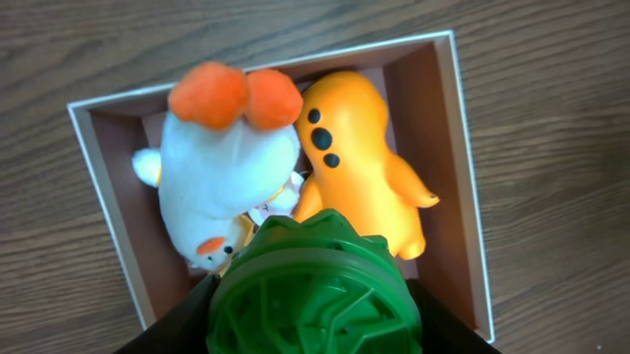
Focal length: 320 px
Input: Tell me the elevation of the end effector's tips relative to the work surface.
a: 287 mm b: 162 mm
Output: b: 162 mm
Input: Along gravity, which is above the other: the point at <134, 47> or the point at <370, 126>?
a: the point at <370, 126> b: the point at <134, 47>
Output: a: the point at <370, 126>
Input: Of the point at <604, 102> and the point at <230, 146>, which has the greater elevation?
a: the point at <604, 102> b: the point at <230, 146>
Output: b: the point at <230, 146>
